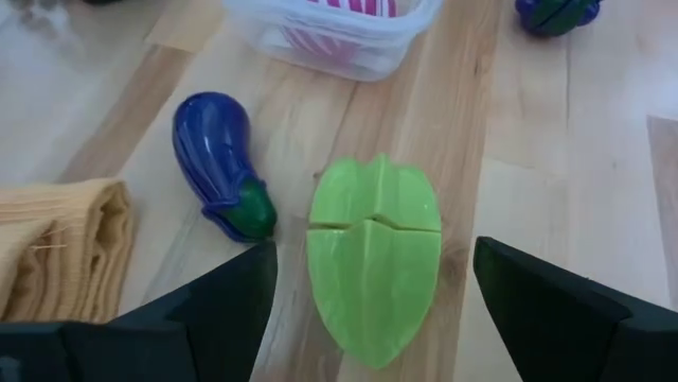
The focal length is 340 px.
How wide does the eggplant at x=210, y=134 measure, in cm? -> 2.7 cm
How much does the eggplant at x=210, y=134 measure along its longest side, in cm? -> 7.0 cm
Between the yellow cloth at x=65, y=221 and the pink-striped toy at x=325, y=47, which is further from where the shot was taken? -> the pink-striped toy
